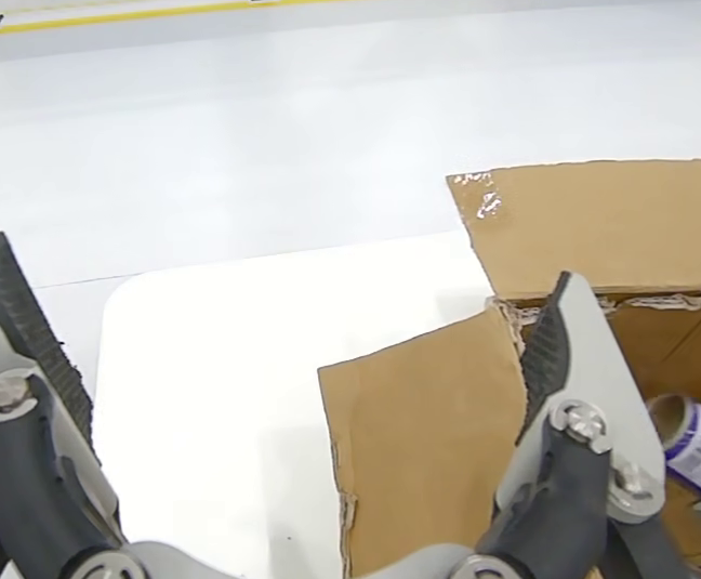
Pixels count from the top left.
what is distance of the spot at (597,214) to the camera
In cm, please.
Roughly 37 centimeters from the viewpoint.

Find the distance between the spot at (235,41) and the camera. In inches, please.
I'd estimate 89 inches.

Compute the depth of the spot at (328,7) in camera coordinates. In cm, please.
Maybe 252 centimeters.

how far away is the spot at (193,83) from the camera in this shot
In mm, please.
The spot at (193,83) sits about 2023 millimeters away.

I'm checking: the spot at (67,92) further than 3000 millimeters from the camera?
No

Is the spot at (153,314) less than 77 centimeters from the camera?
Yes

